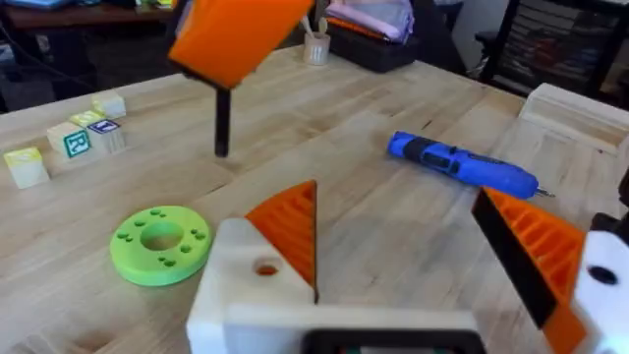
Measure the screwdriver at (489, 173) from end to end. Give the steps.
True size: about 25.9 cm
Edges: (388, 143), (551, 192)
Apparent size = sqrt((551 - 388)^2 + (192 - 143)^2) = 170 px
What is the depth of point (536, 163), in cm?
60.8
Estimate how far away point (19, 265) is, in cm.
32.4
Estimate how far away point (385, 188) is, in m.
0.493
